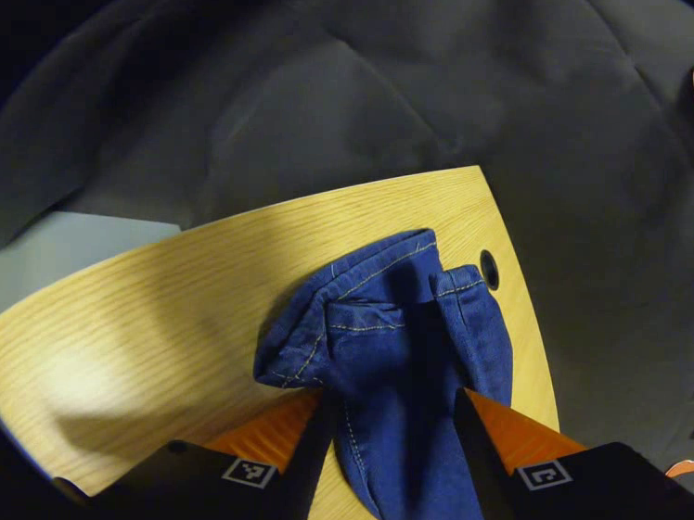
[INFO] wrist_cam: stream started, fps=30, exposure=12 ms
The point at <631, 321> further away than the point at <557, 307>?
No

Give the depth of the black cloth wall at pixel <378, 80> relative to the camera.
0.397 m

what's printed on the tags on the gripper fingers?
Blocky black-and-white square patterns, like fiducial markers.

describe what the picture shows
A gripper with black and orange fingers is positioned at a piece of blue denim clothing on a light wood tabletop, with black fabric behind it.

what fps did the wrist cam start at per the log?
The wrist cam stream started at 30 fps.

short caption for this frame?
Gripper over blue denim on table

